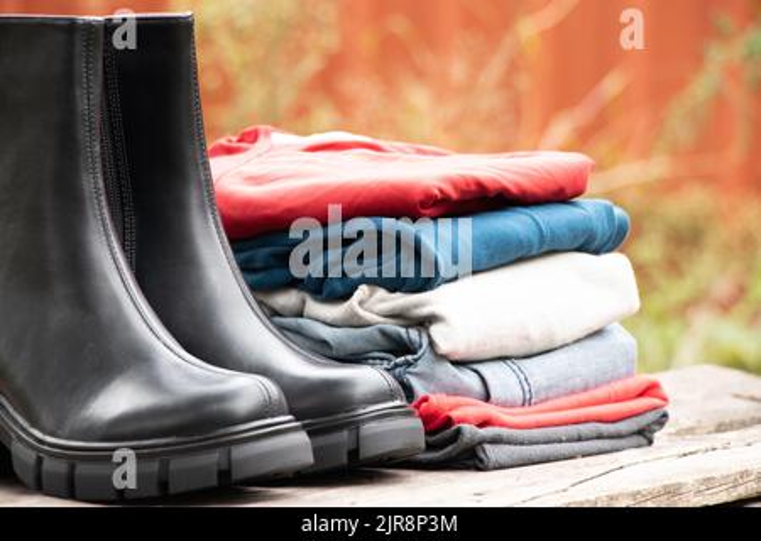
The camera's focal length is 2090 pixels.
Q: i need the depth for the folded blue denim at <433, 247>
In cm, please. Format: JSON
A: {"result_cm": 126}
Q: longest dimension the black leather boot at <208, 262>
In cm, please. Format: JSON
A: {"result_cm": 29}
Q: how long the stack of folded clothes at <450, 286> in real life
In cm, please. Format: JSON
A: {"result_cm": 33}
